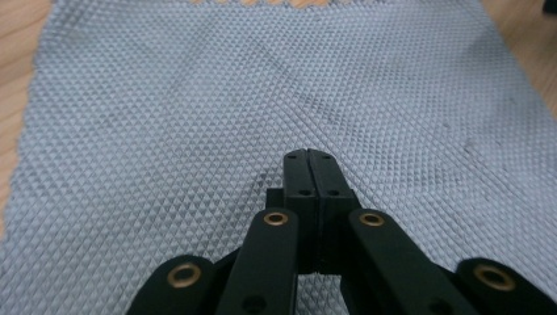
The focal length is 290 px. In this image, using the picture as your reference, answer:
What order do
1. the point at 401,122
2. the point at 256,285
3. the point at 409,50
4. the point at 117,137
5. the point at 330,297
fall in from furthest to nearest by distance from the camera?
the point at 409,50 > the point at 401,122 > the point at 117,137 > the point at 330,297 > the point at 256,285

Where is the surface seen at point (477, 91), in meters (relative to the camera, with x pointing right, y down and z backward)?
(0.106, -0.035, -0.150)

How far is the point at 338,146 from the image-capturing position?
126 millimetres

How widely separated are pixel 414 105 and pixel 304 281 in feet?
0.329

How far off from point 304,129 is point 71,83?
0.103m

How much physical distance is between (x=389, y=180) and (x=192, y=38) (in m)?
0.114

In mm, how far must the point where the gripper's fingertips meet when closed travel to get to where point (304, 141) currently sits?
19

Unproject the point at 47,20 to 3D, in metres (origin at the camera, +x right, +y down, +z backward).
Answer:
(-0.109, -0.065, -0.134)

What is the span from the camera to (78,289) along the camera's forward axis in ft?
0.304

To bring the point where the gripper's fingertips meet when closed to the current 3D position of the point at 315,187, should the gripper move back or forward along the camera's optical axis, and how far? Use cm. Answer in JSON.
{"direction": "back", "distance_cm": 3.2}

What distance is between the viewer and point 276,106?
0.129 metres

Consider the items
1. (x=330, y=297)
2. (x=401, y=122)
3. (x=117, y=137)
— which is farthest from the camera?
(x=401, y=122)

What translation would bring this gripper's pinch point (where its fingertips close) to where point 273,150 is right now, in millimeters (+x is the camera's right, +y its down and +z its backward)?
(-12, -11, -8)

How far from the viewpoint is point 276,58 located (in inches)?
5.53

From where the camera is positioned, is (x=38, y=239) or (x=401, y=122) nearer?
(x=38, y=239)

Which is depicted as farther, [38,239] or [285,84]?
[285,84]

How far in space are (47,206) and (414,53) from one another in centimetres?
18.2

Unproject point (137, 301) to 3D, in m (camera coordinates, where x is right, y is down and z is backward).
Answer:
(-0.025, 0.025, -0.049)

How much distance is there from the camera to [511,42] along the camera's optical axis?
169mm

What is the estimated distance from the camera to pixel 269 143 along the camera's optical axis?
12.3cm

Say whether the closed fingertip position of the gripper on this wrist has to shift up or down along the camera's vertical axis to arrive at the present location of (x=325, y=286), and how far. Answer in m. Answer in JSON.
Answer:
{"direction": "down", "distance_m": 0.034}

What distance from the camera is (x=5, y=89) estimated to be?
117 millimetres

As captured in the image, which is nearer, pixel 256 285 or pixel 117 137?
pixel 256 285

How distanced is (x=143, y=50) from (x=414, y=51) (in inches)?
5.52

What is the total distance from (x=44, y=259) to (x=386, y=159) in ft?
0.443

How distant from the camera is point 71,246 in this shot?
0.320ft

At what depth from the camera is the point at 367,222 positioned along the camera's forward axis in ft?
0.226
